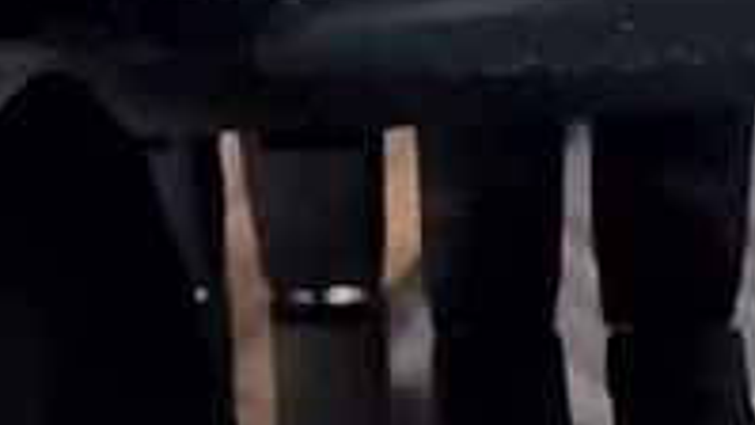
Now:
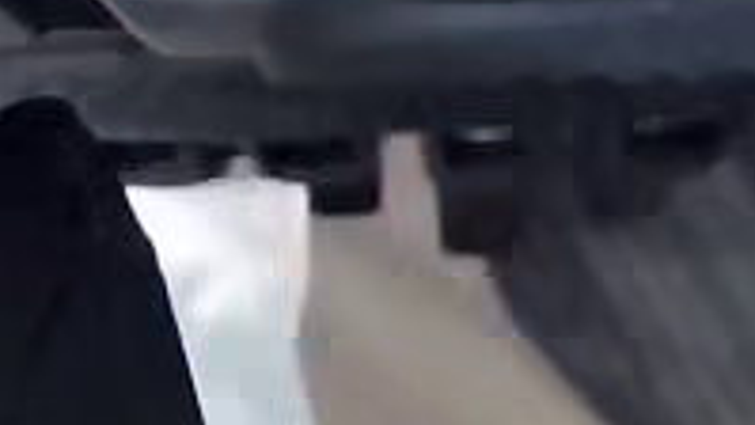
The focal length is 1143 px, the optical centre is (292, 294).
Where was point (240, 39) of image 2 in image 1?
on the gripper
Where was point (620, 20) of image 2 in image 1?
on the gripper
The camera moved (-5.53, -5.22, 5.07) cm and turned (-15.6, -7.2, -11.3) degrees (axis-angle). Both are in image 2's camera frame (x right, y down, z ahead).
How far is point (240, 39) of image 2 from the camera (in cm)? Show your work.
In image 1: it moves with the camera, so can't triangulate
Depth: about 7.0 cm
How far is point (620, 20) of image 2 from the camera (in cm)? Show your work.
In image 1: it moves with the camera, so can't triangulate
Depth: about 6.7 cm
